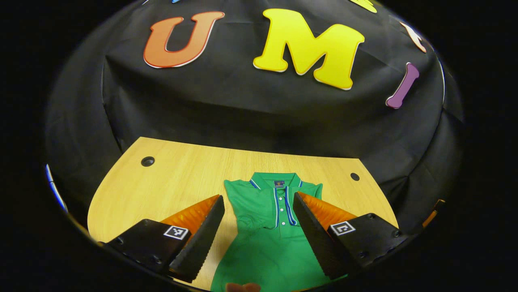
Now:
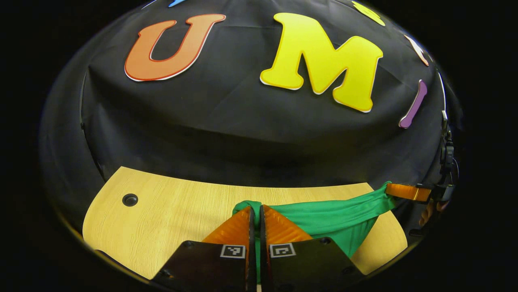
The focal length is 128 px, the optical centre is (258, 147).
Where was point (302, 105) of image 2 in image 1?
[289, 84]
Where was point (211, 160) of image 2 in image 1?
[216, 128]
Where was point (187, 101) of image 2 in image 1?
[198, 82]
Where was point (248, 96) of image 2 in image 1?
[244, 77]
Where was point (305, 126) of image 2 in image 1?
[291, 101]
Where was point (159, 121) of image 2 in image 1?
[175, 98]
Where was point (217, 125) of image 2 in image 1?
[221, 99]
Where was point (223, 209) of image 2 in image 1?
[222, 168]
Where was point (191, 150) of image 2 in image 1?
[200, 120]
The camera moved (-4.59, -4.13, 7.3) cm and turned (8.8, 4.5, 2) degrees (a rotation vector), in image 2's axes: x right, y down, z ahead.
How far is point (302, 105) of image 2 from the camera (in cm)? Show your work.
In image 1: (289, 84)
Lens distortion: too large to triangulate
Depth by eye: about 24.9 cm
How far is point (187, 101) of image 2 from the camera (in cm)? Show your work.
In image 1: (198, 82)
Lens distortion: too large to triangulate
Depth by eye: about 22.2 cm
